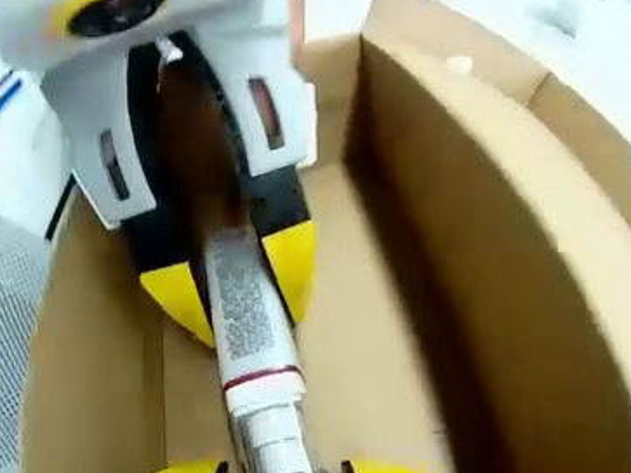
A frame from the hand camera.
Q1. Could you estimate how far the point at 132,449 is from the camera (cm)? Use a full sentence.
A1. Relative to the camera, the point at 132,449 sits at a depth of 11.6 centimetres.

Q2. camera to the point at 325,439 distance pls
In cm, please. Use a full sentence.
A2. The distance between the lens and the point at 325,439 is 13.7 centimetres.

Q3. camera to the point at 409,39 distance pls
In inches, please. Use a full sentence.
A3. The point at 409,39 lies at roughly 7.7 inches from the camera.

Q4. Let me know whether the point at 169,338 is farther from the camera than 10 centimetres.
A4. yes

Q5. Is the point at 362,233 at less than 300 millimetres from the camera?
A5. yes

